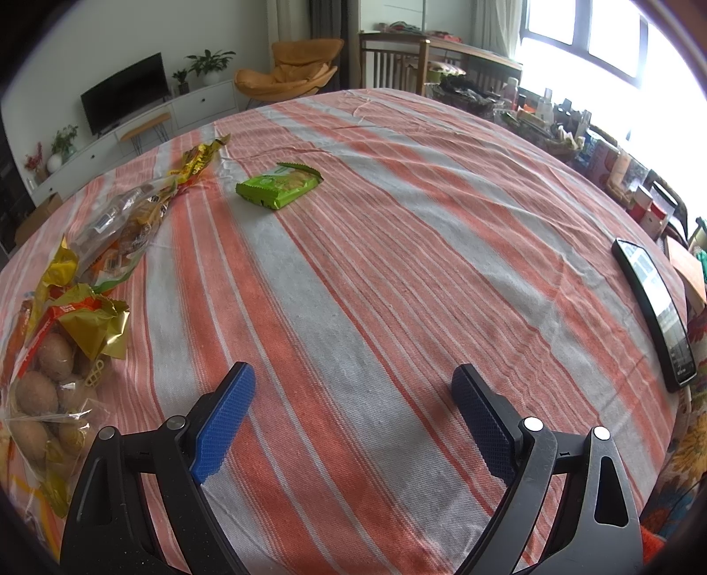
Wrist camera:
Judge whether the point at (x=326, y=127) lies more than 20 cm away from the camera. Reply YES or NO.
YES.
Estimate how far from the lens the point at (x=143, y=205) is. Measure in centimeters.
The camera is 17.2 cm from the point at (x=143, y=205).
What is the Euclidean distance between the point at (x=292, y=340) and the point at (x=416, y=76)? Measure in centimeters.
It's about 199.5 cm.
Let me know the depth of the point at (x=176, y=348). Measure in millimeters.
Depth: 122 mm.
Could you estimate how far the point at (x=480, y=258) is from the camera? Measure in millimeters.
Looks like 158 mm.
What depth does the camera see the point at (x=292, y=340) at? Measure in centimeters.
The depth is 12.7 cm.
